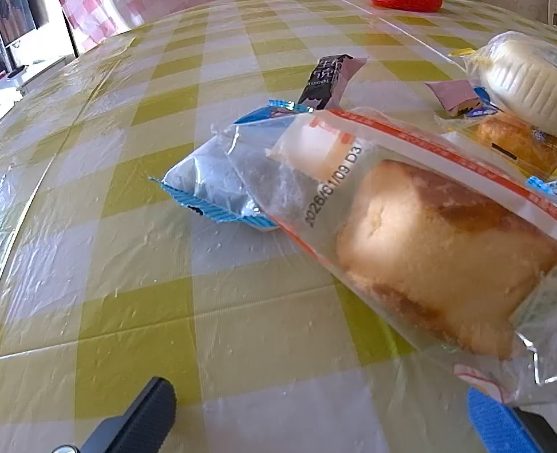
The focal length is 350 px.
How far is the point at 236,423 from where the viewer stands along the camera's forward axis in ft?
0.342

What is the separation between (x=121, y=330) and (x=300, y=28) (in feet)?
1.443

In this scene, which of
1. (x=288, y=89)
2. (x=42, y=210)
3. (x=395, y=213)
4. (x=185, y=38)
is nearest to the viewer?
(x=395, y=213)

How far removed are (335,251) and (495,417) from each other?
0.071 m

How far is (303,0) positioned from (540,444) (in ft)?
2.493

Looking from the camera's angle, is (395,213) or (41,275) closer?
(395,213)

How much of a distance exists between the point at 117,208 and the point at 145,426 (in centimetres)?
13.8

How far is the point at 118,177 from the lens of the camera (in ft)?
0.706

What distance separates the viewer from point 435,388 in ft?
0.340

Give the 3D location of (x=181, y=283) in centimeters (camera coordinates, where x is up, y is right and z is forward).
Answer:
(-2.3, -4.2, 14.8)

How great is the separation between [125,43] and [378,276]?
65.1cm

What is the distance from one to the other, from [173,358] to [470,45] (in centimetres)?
48.5

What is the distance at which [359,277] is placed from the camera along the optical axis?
10.0 centimetres

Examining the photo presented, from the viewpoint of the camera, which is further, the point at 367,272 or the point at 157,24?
the point at 157,24

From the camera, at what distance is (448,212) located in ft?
0.282

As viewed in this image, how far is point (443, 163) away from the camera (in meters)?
0.090

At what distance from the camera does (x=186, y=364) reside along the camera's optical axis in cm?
12.2

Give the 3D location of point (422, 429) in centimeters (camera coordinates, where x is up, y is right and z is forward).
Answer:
(-6.6, 4.6, 9.4)

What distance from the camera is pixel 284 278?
0.144 m

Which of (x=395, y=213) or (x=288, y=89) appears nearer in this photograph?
(x=395, y=213)

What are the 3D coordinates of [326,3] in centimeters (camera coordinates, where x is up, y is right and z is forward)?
(42.8, 7.4, 57.1)

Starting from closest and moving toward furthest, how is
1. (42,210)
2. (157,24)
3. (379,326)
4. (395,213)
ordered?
(395,213), (379,326), (42,210), (157,24)

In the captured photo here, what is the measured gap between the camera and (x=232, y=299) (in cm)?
14.0
